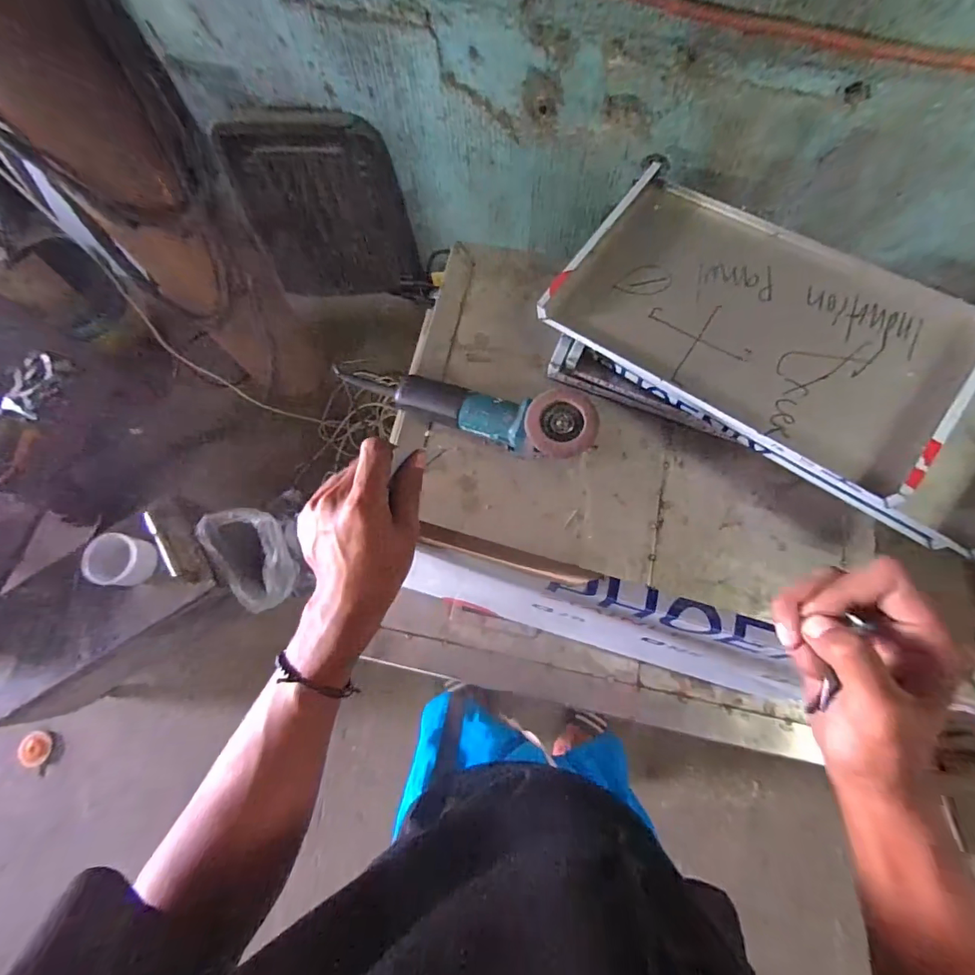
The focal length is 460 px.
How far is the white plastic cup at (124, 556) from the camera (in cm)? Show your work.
Opposite edges: (80, 560), (159, 560)
Real span ≈ 18.1 cm
Span in pixels = 159 - 80 = 79 px
Distance = focal length * real span / span in pixels = 460 * 18.1 / 79 = 105.4 cm
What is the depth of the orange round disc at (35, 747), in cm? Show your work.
Opposite edges: (35, 730), (35, 769)
Real span ≈ 11.1 cm
Span in pixels = 769 - 730 = 39 px
Distance = focal length * real span / span in pixels = 460 * 11.1 / 39 = 130.9 cm
